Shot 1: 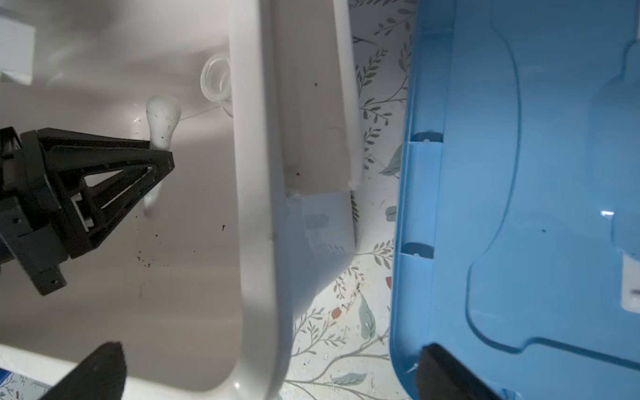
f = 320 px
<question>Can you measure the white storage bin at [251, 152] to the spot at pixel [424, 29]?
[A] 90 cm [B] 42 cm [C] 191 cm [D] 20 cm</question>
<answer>D</answer>
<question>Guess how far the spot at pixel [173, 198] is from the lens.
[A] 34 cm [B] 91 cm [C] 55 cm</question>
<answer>A</answer>
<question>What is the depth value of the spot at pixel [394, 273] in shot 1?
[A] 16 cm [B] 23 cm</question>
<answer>B</answer>
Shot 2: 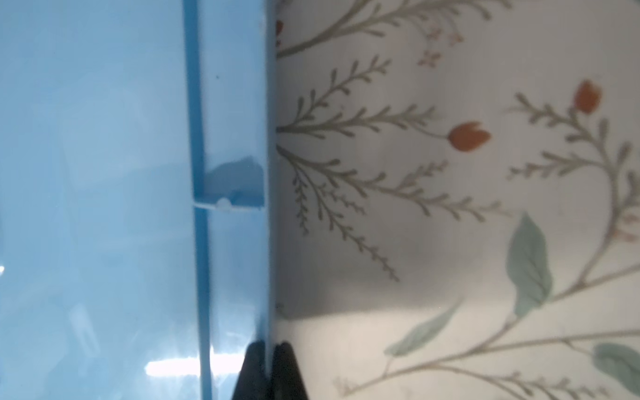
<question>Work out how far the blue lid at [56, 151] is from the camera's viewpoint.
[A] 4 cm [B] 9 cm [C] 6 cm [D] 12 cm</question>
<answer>B</answer>
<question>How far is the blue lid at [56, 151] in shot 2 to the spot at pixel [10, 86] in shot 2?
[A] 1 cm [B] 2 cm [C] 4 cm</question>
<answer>B</answer>
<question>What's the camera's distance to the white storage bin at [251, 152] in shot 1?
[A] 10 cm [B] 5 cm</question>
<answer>A</answer>
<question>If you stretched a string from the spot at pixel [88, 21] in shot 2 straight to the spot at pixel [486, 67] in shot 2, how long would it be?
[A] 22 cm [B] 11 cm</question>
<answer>B</answer>
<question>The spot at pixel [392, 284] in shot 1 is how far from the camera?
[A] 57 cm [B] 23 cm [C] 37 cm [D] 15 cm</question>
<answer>B</answer>
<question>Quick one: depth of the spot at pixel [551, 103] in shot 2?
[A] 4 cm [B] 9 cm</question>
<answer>B</answer>
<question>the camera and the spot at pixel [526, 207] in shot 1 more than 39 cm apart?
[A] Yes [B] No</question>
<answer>B</answer>
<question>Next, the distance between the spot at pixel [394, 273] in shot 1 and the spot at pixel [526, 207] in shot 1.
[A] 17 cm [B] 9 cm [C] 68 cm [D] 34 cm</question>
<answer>B</answer>
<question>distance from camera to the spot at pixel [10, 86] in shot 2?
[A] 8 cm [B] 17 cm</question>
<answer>A</answer>
